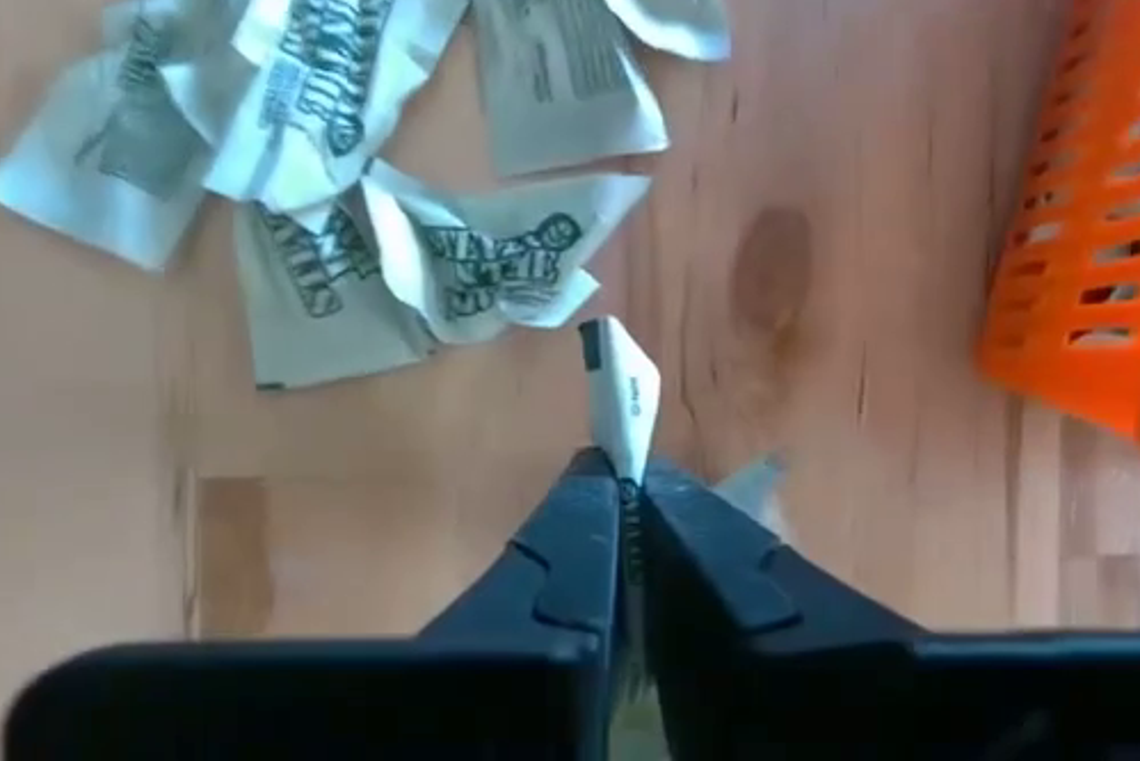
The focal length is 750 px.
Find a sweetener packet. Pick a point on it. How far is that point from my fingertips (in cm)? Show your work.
Where the fingertips would meet: pixel (629, 478), depth ~ 10.9 cm
Sweetener packet: pixel (352, 17), depth ~ 13.1 cm
Ahead = object depth - fingertip depth = 13.1 - 10.9 = 2.2 cm
Right of the fingertips ~ -4.7 cm
Down from the fingertips ~ -7.8 cm
Total distance = sqrt(ahead**2 + right**2 + down**2) = sqrt(2.2**2 + (-4.7)**2 + (-7.8)**2) = 9.4 cm
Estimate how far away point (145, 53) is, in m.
0.129
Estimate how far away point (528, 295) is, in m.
0.136
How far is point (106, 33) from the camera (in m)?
0.130
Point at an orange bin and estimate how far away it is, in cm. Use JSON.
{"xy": [1109, 273], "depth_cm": 11.8}
